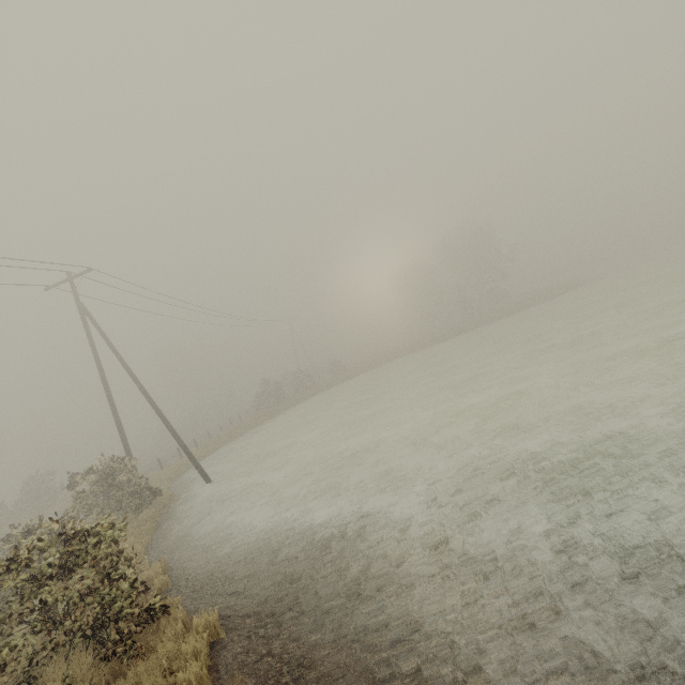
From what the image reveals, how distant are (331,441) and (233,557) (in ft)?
26.7

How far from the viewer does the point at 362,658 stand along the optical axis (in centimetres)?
410

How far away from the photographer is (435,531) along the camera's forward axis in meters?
6.05

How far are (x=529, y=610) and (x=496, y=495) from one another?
2671 millimetres

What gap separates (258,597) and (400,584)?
2.72 m

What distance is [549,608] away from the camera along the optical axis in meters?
3.85

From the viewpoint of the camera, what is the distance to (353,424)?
57.9 ft

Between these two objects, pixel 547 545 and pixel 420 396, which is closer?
pixel 547 545

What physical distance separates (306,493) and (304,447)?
6.37 m

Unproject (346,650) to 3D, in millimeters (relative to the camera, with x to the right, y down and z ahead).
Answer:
(47, 3860, 4297)

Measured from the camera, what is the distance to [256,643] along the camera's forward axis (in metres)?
4.98

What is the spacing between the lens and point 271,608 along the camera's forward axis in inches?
222

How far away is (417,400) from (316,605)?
12.7m

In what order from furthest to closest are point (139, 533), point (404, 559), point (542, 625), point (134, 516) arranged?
1. point (134, 516)
2. point (139, 533)
3. point (404, 559)
4. point (542, 625)

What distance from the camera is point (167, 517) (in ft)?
44.5

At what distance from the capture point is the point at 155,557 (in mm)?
9898

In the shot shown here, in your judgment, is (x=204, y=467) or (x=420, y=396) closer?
(x=420, y=396)

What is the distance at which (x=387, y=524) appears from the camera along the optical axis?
6.83 metres

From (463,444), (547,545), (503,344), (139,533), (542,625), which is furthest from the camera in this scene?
(503,344)

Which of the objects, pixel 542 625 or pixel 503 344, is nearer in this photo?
pixel 542 625

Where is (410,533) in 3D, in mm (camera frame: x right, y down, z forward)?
(1242, 3491, 6258)

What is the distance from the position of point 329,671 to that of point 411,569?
1768 millimetres
